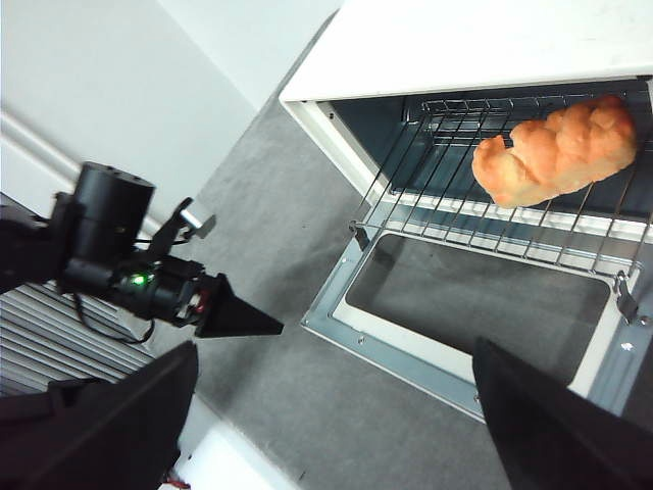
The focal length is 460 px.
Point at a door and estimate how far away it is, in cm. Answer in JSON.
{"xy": [459, 305], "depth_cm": 43.2}
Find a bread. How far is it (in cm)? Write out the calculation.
Pixel: (556, 150)
Edges: (543, 119), (568, 193)
Size in pixels = √((568 - 543)² + (193 - 119)²) = 78 px
Actual size ≈ 5.4 cm
Depth = focal length · actual size / size in pixels = 460 · 5.4 / 78 = 31.8 cm
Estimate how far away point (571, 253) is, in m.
0.369
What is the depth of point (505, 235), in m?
0.412
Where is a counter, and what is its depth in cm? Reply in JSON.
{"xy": [255, 408], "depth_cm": 50.6}
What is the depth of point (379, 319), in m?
0.471
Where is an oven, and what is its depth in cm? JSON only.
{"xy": [491, 41], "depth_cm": 27.7}
